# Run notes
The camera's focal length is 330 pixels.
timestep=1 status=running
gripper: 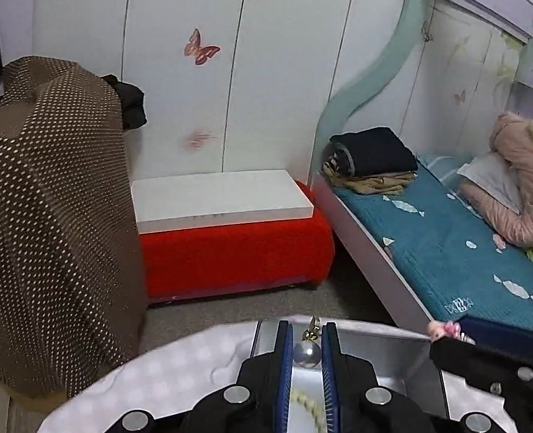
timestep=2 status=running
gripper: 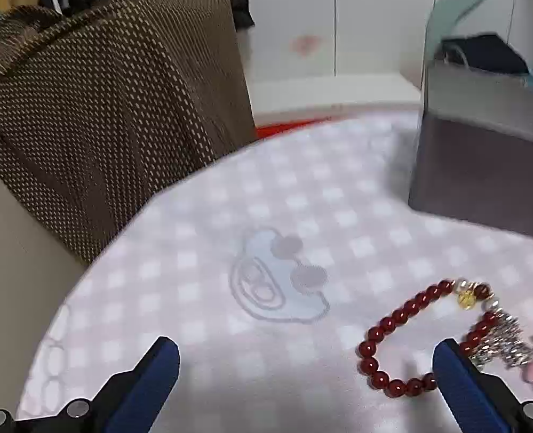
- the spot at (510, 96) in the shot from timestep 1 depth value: 1.41 meters
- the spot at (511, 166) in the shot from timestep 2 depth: 0.14 meters
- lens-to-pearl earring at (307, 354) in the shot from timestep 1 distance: 0.12 meters
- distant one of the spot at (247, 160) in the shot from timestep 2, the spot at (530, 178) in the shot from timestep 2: the spot at (247, 160) in the shot from timestep 2
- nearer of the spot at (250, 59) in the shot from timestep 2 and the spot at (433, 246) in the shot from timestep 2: the spot at (433, 246) in the shot from timestep 2
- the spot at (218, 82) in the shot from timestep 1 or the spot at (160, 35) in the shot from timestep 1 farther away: the spot at (218, 82) in the shot from timestep 1
